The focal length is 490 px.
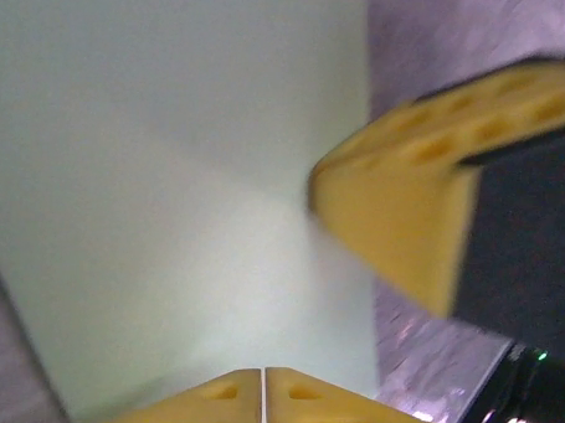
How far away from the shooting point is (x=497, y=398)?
331 mm

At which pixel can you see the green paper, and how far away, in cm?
[149, 124], 8.2 cm

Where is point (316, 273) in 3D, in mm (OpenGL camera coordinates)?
(9, -17, -135)

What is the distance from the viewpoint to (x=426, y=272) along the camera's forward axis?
0.340 ft

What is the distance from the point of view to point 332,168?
116 millimetres

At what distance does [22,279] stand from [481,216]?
81 mm

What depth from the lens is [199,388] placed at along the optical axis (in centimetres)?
7.9

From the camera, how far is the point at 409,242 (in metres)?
0.10

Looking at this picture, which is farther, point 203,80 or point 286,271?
point 286,271

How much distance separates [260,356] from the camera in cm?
12.5

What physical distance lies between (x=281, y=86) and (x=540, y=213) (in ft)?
0.19

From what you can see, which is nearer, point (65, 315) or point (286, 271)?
point (65, 315)

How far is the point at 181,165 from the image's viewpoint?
0.295ft

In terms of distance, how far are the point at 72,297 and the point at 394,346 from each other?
142 mm

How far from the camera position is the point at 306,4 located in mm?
104

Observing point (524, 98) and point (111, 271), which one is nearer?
point (111, 271)

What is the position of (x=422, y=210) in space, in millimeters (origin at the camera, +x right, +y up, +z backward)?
(28, 0, -99)

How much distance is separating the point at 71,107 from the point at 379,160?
6.5 centimetres
